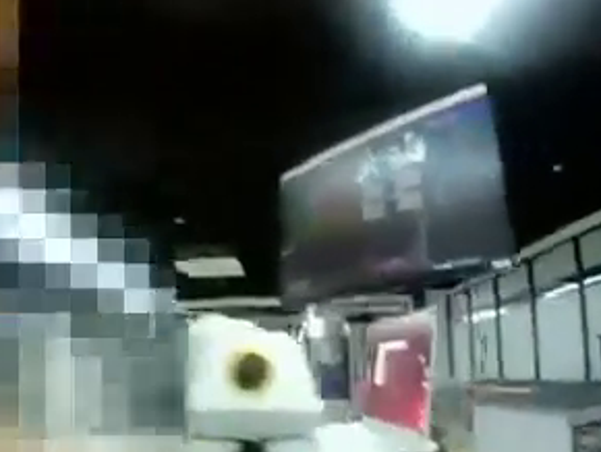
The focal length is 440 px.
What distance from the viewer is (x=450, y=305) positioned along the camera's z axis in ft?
18.25

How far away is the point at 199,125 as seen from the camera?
284.6 cm

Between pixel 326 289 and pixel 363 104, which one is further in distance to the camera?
pixel 363 104

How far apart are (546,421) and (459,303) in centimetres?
365.6

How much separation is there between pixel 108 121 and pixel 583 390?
3.67 meters

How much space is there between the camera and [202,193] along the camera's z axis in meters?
3.66

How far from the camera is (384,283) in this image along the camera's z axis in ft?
2.73

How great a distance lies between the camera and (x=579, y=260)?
394.7 centimetres

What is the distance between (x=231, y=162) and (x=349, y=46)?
138.3 cm

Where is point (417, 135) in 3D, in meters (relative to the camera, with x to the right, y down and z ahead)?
(0.217, -0.181, 0.828)

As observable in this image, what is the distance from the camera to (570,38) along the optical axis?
1.85 metres

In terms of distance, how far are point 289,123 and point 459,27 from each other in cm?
126.7

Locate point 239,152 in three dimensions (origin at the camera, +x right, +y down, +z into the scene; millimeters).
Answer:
(-453, -536, 3137)

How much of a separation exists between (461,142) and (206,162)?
2.73 m

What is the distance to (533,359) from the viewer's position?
4.39 m

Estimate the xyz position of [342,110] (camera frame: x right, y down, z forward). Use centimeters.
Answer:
(23.0, -72.3, 269.2)

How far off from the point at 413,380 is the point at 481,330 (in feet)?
16.30

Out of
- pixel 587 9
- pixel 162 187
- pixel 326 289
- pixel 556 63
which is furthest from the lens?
pixel 162 187

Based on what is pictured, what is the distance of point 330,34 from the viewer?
6.948 ft

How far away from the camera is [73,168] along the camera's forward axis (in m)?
3.19

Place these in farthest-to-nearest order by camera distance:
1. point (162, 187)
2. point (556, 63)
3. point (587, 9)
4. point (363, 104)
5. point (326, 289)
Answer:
point (162, 187) > point (363, 104) > point (556, 63) > point (587, 9) > point (326, 289)

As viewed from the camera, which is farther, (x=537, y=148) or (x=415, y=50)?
(x=537, y=148)

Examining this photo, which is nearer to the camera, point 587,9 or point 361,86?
point 587,9
